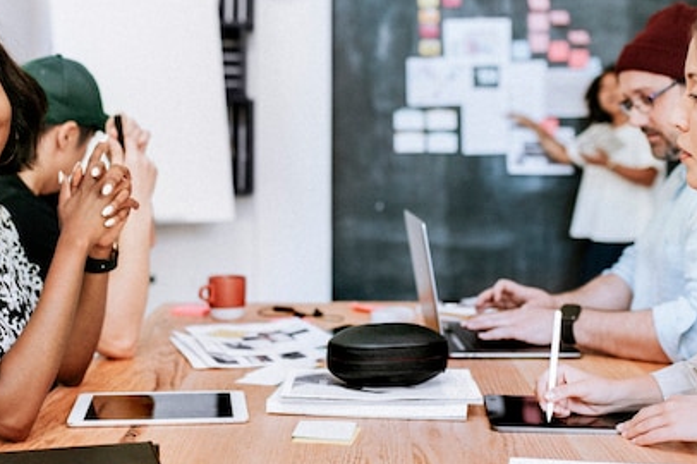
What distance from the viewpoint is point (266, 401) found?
5.19 feet

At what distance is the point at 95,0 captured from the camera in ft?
12.7

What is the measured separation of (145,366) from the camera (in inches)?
75.8

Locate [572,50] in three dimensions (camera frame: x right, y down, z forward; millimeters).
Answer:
(921, -745, 4222)

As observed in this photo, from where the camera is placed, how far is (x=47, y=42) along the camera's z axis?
433 centimetres

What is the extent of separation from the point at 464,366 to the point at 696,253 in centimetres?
54

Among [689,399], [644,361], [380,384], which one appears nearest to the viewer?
[689,399]

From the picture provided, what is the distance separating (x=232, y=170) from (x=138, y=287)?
7.26 ft

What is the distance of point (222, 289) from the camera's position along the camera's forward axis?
8.15 ft

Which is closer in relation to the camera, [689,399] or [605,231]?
[689,399]

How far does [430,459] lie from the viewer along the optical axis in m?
1.29

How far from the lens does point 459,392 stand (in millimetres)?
1581

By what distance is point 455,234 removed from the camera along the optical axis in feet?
14.1

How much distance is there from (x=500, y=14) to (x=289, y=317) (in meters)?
2.16

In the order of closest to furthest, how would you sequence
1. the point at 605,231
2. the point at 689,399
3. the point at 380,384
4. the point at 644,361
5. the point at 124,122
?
the point at 689,399 → the point at 380,384 → the point at 644,361 → the point at 124,122 → the point at 605,231

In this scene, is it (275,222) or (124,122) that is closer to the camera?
(124,122)

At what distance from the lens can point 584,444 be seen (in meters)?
1.35

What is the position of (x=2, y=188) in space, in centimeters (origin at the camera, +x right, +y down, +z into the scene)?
(-76, -10, 225)

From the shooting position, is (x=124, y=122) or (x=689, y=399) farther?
(x=124, y=122)

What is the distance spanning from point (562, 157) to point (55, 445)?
3.17m

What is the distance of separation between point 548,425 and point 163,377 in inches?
28.2

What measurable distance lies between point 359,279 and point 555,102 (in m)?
1.10

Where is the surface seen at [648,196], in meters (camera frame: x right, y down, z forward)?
(1.16, -0.14, 3.98)
